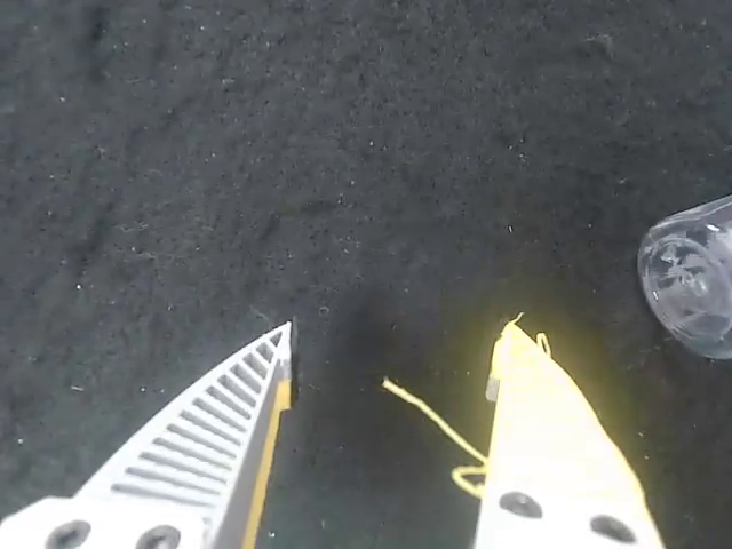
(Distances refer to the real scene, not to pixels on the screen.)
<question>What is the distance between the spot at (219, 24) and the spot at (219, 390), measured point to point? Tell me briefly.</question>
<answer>I get 11.2 centimetres.</answer>
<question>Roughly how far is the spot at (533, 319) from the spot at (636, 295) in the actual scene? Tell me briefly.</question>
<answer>That's roughly 3.3 centimetres.</answer>
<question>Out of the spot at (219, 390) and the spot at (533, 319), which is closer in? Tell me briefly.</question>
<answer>The nearer one is the spot at (219, 390).</answer>
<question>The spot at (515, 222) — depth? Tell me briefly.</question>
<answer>Somewhere near 15.9 centimetres.</answer>
